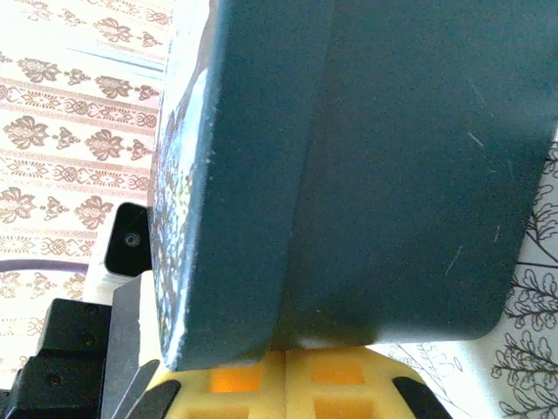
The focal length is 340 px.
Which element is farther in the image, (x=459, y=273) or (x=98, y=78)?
(x=98, y=78)

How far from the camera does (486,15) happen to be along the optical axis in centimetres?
6.0

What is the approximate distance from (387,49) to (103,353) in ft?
0.519

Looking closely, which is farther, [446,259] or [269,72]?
[446,259]

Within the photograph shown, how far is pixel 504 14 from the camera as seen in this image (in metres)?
0.061

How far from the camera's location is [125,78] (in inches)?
28.85

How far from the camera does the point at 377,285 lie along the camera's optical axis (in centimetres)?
6.4

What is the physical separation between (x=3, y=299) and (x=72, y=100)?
0.395 metres

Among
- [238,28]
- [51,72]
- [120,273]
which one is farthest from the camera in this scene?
[51,72]

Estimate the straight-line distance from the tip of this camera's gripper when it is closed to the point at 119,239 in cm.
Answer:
12.4

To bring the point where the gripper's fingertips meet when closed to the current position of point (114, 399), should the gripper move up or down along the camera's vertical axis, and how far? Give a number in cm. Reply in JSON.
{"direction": "down", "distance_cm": 2.7}

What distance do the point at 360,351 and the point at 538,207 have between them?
51 mm

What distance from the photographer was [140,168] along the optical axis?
71.7 centimetres

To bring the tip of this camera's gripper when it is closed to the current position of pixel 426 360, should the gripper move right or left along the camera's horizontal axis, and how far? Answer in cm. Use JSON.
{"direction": "right", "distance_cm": 4.1}

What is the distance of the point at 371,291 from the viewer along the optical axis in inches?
2.50

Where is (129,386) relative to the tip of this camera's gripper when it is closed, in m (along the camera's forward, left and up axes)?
(0.014, 0.050, -0.021)

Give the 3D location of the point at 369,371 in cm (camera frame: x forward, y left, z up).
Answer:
(6.6, -1.7, -3.2)

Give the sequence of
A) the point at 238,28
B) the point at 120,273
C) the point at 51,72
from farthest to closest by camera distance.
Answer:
the point at 51,72
the point at 120,273
the point at 238,28

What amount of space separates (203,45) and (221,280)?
3.6 centimetres

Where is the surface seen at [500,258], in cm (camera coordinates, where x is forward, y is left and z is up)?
(7.4, -4.8, -1.1)

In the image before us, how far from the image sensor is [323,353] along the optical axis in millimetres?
73

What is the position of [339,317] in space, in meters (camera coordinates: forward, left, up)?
(0.063, -0.011, -0.020)

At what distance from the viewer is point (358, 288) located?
62 mm

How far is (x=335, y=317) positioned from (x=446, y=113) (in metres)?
0.042

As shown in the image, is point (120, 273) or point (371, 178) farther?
point (120, 273)

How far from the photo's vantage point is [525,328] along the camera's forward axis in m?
0.075
